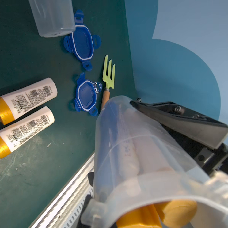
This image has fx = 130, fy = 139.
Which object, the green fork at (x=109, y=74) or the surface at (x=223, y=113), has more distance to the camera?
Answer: The surface at (x=223, y=113), by depth.
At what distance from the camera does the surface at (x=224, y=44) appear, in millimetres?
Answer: Somewhere near 498 millimetres.
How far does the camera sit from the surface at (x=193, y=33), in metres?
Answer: I'd say 0.513 metres.
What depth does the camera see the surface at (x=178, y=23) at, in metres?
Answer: Roughly 0.515 metres from the viewpoint.
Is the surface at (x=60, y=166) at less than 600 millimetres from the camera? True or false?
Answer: True
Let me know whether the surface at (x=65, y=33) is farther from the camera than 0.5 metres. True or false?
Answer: False
